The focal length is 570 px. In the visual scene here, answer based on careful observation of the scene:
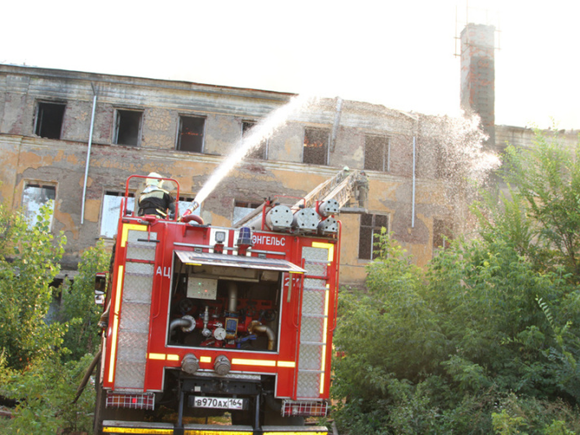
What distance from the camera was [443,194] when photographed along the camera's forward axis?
20.1 meters

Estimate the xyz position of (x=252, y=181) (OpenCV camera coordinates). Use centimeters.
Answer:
(-130, -125, 1953)

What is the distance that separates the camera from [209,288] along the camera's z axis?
23.3 feet

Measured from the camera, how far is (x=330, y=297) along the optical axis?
7352 millimetres

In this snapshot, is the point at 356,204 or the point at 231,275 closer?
the point at 231,275

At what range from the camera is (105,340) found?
747cm

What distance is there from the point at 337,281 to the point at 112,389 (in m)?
3.02

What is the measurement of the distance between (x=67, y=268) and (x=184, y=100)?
269 inches

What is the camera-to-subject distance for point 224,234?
709cm

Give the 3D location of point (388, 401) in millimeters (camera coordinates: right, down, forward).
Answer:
(1524, 2848, 8781)

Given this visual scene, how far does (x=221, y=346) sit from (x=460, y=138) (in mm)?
15388

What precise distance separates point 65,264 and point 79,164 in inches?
132

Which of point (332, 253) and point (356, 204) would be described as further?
point (356, 204)

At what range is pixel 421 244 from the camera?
19.9 metres

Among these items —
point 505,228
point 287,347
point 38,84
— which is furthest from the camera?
point 38,84

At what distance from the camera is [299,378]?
23.1 ft

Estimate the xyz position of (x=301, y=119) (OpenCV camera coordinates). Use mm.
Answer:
(407, -3442, 20016)

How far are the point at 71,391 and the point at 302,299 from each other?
4.62m

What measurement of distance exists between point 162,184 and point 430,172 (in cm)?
1269

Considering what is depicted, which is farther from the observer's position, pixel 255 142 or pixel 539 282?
pixel 255 142

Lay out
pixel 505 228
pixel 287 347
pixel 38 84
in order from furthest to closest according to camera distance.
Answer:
pixel 38 84 → pixel 505 228 → pixel 287 347

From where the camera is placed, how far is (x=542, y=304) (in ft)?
25.4

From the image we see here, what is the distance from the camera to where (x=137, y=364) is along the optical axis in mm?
6621
